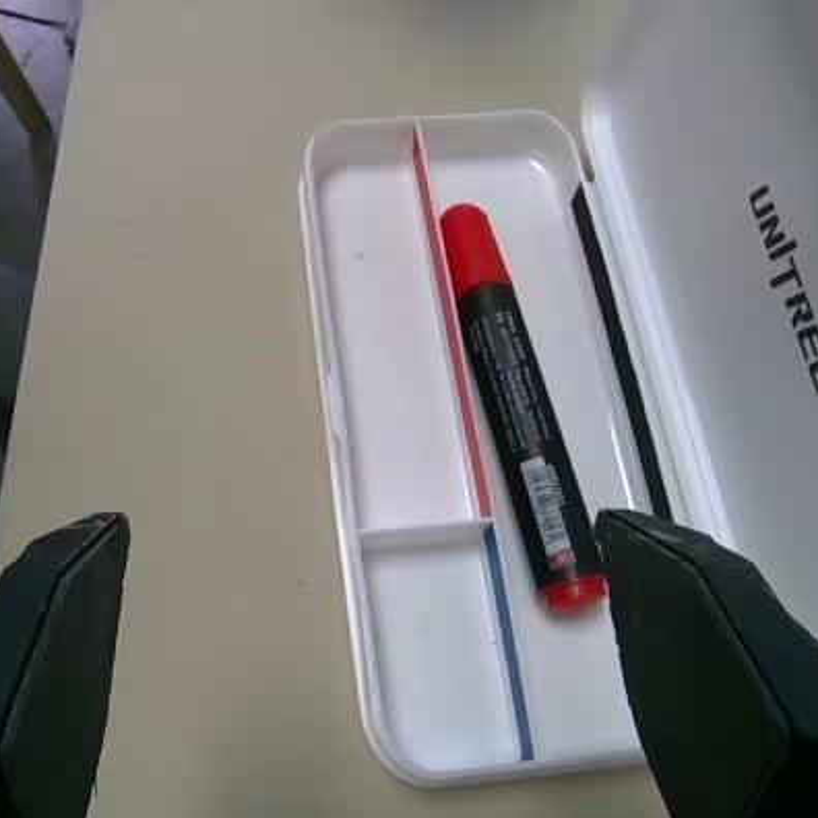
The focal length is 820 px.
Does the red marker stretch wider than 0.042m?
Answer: No.
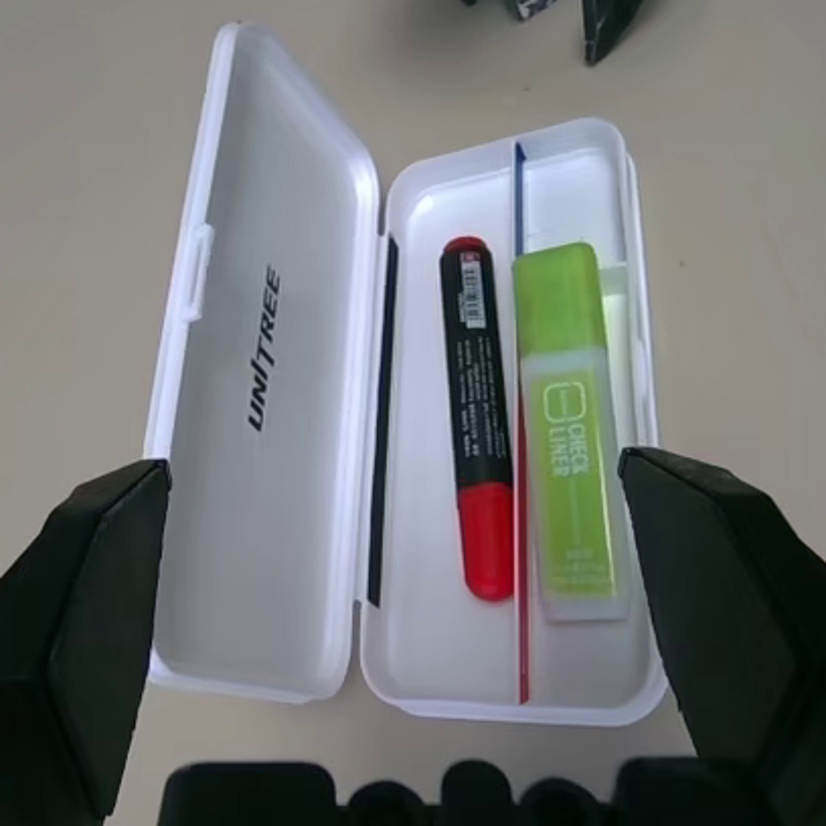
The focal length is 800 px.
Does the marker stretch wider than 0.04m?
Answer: No.
